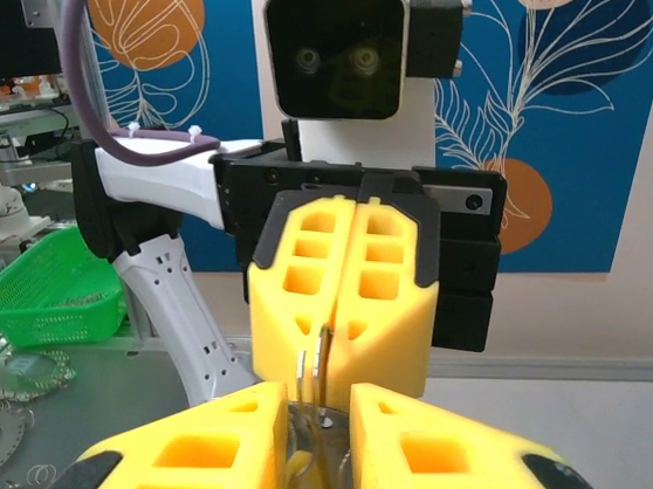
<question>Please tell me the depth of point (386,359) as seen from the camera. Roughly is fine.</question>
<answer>11 cm</answer>
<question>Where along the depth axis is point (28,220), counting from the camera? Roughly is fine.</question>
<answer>122 cm</answer>
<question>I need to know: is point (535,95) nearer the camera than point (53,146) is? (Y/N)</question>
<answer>Y</answer>
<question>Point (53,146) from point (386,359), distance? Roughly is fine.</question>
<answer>87 cm</answer>
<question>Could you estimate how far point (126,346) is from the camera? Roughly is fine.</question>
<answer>80 cm</answer>
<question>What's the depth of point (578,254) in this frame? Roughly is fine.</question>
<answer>73 cm</answer>
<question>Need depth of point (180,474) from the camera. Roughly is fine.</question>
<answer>6 cm</answer>
